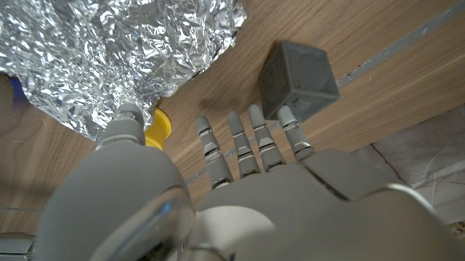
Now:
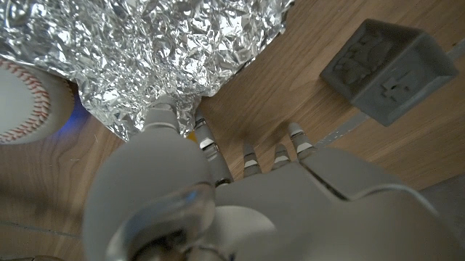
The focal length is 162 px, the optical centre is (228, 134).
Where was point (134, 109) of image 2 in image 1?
[90, 104]
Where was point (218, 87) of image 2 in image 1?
[175, 88]
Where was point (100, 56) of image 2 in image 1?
[44, 52]
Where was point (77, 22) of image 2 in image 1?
[9, 15]
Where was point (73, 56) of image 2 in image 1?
[9, 49]
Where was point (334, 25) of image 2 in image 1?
[276, 42]
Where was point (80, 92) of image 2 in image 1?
[24, 87]
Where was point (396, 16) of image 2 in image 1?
[321, 41]
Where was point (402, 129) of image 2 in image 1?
[323, 119]
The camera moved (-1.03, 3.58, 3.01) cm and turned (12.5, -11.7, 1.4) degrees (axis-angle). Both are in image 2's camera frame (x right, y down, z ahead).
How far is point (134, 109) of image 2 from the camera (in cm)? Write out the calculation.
In image 1: (90, 104)
Lens distortion: small
Without the rotation = (90, 104) rotated by (-12.5, 11.7, -1.4) degrees = (140, 144)
Shift in y = 144 - 109 = 35 px
Pixels from centre = 144 - 134 = 10 px
Depth = (focal length * move down - pixels from centre * move ahead) / shift = (162 * 3.58 - 10 * 3.01) / 35 = (579.96 - 30.1) / 35 = 549.86 / 35 = 15.7 cm
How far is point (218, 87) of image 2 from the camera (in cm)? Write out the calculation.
In image 1: (175, 88)
Lens distortion: small
Without the rotation = (175, 88) rotated by (-12.5, 11.7, -1.4) degrees = (210, 127)
Shift in y = 127 - 87 = 40 px
Pixels from centre = 127 - 134 = -7 px
Depth = (focal length * move down - pixels from centre * move ahead) / shift = (162 * 3.58 - (-7) * 3.01) / 40 = (579.96 - (-21.07)) / 40 = 601.03 / 40 = 15.0 cm
